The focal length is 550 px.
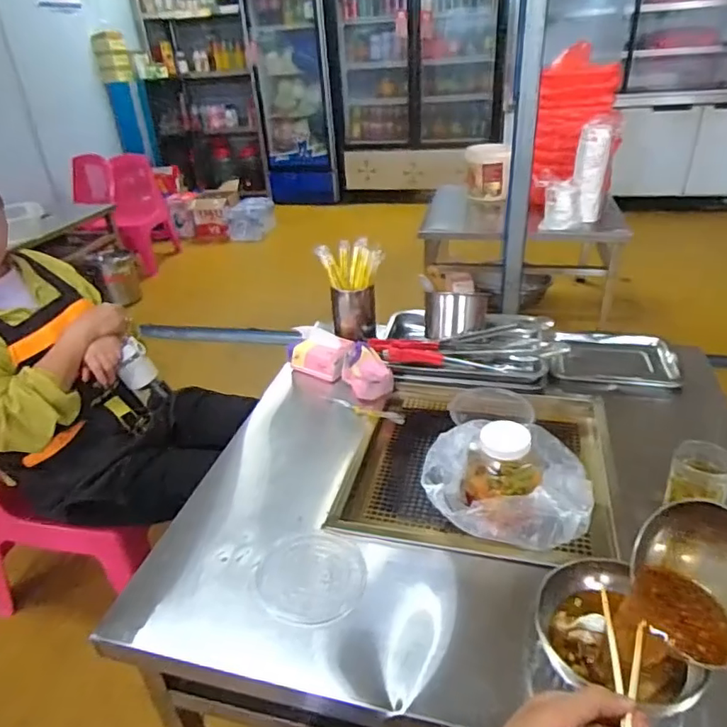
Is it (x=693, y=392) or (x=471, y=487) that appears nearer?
(x=471, y=487)

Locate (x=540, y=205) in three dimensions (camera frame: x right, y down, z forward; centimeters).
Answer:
(66.8, -59.6, 205.4)

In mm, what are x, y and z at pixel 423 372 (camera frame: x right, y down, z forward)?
(121, 18, 1099)

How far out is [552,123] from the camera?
2.162 metres

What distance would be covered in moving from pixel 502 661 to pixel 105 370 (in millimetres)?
873

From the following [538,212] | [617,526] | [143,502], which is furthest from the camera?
[538,212]

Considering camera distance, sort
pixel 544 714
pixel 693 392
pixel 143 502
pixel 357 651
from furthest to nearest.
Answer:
1. pixel 143 502
2. pixel 693 392
3. pixel 357 651
4. pixel 544 714

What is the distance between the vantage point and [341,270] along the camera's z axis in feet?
3.944

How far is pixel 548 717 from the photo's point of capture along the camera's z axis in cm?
39.6

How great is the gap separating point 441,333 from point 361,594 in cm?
62.3

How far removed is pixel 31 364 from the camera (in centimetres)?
101.7

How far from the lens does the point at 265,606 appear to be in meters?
0.714

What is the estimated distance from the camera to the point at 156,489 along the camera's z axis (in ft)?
3.800

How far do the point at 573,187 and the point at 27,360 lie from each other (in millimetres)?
1834

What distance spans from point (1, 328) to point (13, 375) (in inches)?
3.49

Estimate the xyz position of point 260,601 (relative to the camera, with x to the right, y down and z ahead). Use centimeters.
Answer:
(-13.5, 31.2, 71.6)

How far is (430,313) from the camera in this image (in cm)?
118.7

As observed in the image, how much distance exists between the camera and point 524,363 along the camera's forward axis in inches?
44.61

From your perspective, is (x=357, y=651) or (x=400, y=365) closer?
(x=357, y=651)

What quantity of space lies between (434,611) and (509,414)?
0.392 meters

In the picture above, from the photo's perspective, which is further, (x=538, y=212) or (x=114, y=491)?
(x=538, y=212)

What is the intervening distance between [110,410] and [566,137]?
1961 mm

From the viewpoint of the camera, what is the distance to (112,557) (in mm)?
1152
